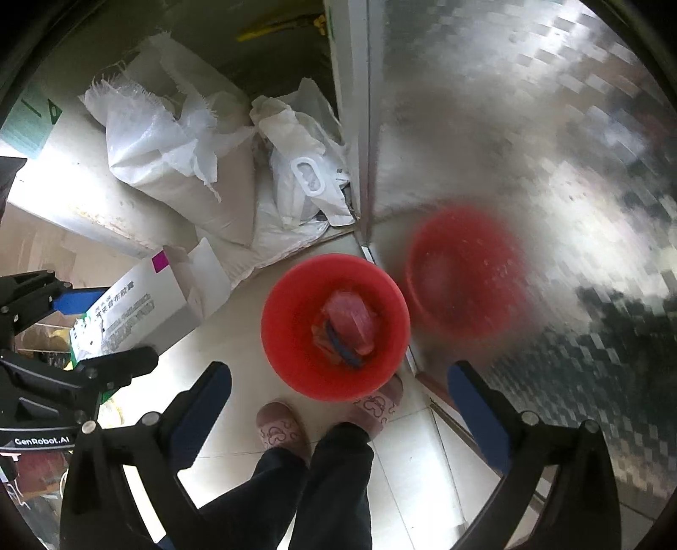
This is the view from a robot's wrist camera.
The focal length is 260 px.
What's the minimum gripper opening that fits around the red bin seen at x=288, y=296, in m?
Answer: roughly 0.216 metres
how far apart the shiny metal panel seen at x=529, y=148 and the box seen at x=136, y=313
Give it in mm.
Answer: My estimate is 197 millimetres.
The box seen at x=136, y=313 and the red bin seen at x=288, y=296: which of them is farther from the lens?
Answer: The red bin is the farther one.
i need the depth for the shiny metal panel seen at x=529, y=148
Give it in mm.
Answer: I'd say 62 millimetres.
